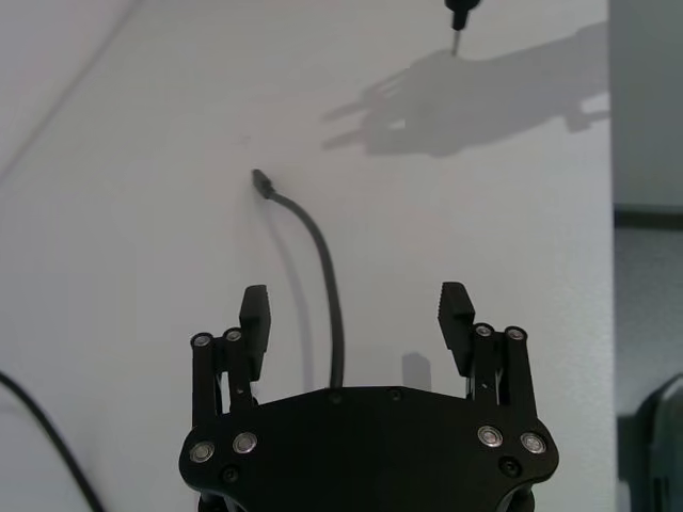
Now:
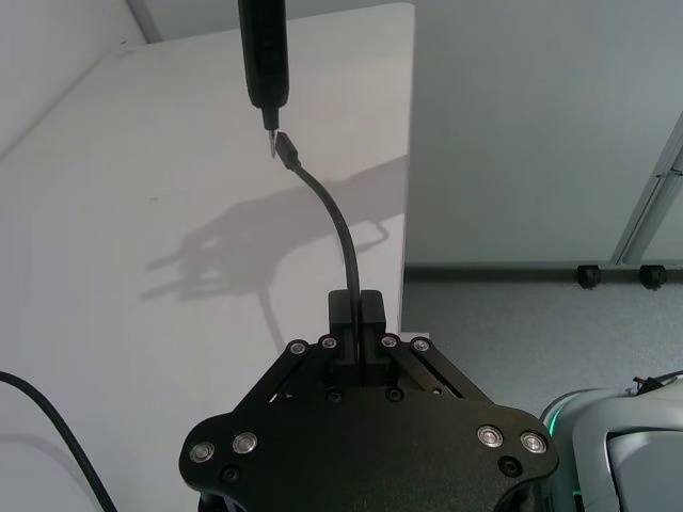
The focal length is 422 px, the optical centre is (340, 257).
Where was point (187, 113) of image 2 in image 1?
[278, 16]
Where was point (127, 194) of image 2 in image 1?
[213, 124]
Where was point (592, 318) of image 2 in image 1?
out of view
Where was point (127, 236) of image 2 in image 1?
[216, 179]
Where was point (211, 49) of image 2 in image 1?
out of view
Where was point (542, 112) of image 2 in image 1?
out of view
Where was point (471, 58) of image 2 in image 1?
out of view
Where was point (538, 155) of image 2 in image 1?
out of view
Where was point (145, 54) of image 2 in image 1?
out of view
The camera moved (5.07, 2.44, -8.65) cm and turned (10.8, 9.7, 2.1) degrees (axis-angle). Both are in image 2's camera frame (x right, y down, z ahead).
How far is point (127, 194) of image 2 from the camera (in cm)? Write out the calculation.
Same point in image 1: (213, 124)
Lens distortion: small
Without the rotation = (213, 124) rotated by (-10.8, -9.7, -2.1) degrees = (133, 208)
Disparity in y = 208 − 194 = 14 px
Pixels from centre = 208 − 257 = -49 px
Depth = (focal length × move down − pixels from centre × move ahead) / disparity = (422 × 2.44 − (-49) × (-8.65)) / 14 = (1029.68 − 423.85) / 14 = 605.83 / 14 = 43.3 cm
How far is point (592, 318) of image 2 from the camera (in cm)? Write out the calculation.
Same point in image 1: out of view, so can't triangulate
Depth by eye ≈ 102.9 cm
